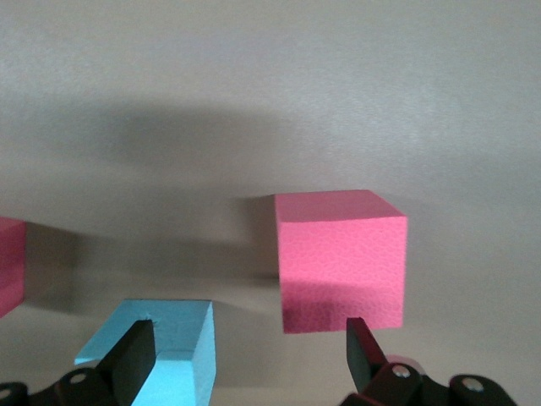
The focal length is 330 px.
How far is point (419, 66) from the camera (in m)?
0.187
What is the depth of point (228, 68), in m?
0.187
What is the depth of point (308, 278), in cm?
15.6
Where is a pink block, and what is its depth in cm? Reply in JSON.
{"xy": [341, 238], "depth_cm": 15.2}
